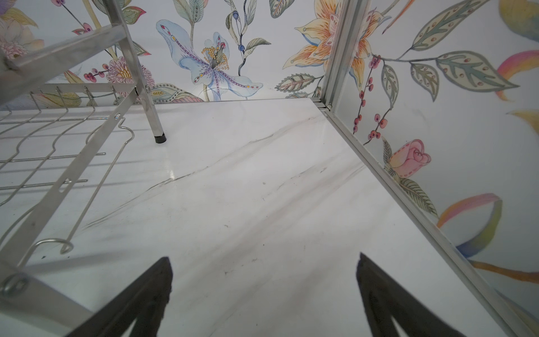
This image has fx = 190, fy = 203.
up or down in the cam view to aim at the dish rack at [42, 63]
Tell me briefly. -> I'd say up.
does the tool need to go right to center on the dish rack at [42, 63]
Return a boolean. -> false
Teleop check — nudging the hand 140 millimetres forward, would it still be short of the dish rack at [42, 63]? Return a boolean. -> false
